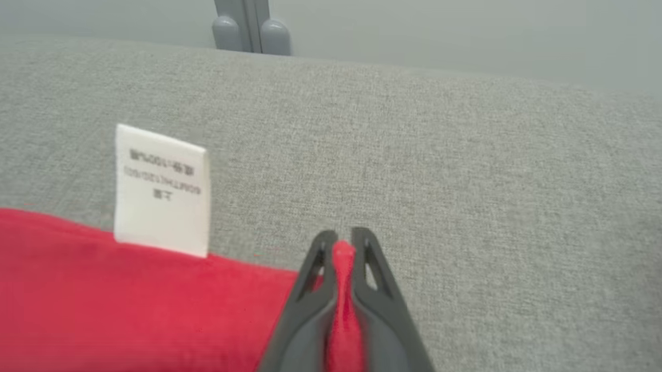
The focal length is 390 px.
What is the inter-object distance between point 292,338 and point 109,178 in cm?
15.6

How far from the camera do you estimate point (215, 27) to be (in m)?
0.560

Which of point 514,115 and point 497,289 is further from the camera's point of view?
point 514,115

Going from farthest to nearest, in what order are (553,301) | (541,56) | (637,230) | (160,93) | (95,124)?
(541,56) > (160,93) > (95,124) > (637,230) > (553,301)

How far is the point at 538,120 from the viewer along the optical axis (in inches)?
9.28

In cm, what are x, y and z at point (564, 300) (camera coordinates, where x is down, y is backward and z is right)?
(4.6, -15.6, 9.5)

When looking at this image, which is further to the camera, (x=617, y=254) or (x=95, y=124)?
(x=95, y=124)

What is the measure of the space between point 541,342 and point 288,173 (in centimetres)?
12.9

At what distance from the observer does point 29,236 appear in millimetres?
155

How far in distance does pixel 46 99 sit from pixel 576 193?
11.60 inches

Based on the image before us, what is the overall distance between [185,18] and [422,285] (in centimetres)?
54.5

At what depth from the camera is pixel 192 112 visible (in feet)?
0.733

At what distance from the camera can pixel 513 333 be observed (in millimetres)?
146

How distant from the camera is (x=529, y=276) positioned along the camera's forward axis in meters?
0.162

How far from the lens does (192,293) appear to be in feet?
0.458

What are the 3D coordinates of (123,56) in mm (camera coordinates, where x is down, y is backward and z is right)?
(-87, -264, -139)

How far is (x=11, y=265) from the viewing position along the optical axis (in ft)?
0.478

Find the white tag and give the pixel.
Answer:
[161, 192]
